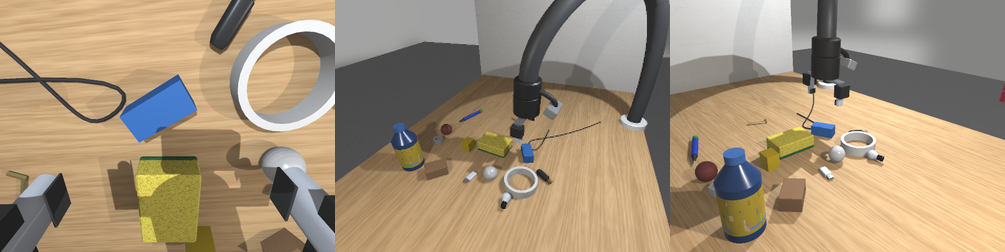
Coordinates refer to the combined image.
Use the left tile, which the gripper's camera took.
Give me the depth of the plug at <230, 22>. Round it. 15 cm
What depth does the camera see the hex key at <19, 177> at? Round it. 23 cm
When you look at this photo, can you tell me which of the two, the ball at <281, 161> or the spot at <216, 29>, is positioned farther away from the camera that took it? the ball at <281, 161>
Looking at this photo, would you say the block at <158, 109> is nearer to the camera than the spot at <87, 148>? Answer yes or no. yes
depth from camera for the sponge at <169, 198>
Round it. 20 cm
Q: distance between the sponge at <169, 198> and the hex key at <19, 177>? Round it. 18 cm
